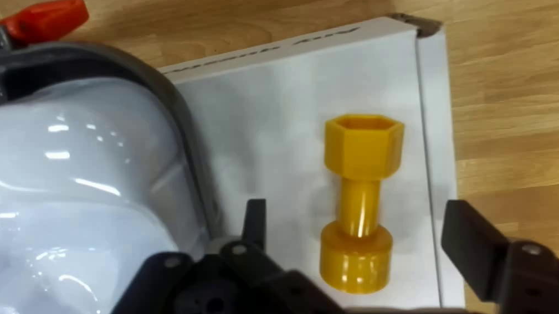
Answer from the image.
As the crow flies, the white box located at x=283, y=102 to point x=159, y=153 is 5.8cm.
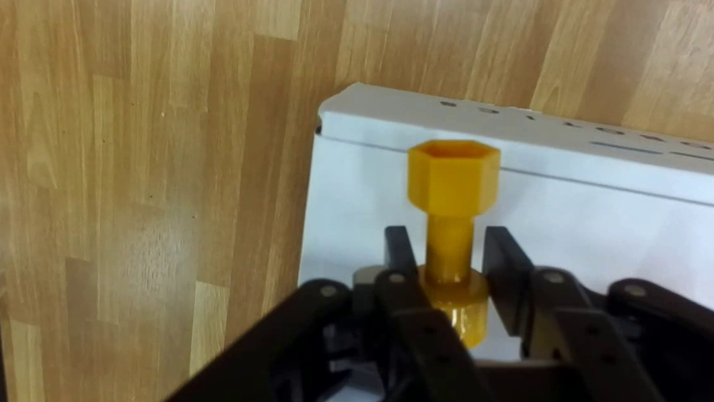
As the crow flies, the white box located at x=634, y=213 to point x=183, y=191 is 28.2cm.
